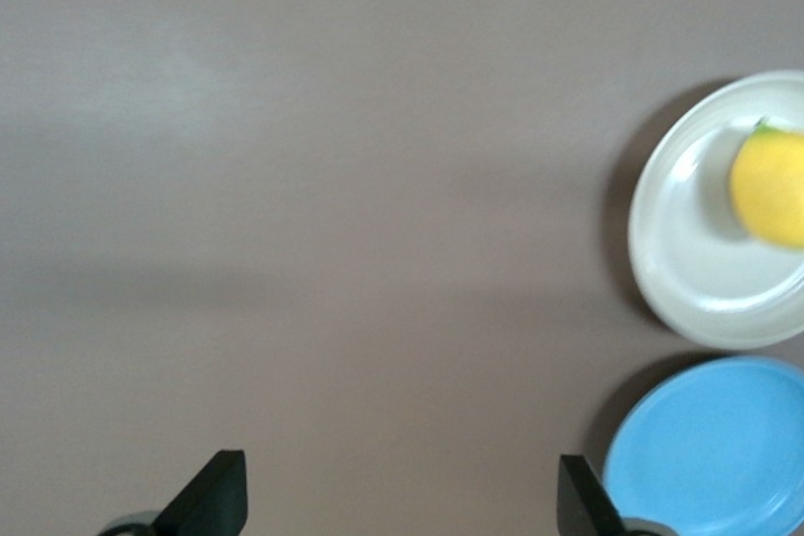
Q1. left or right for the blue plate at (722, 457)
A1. right

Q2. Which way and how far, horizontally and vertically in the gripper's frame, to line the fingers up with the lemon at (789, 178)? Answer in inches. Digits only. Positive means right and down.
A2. (9.3, -4.4)

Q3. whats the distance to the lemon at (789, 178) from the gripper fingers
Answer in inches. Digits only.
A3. 12.5

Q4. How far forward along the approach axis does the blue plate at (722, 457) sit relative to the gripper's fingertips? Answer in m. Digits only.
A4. 0.274

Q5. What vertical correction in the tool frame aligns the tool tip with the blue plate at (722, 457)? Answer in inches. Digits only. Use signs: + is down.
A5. 4.5

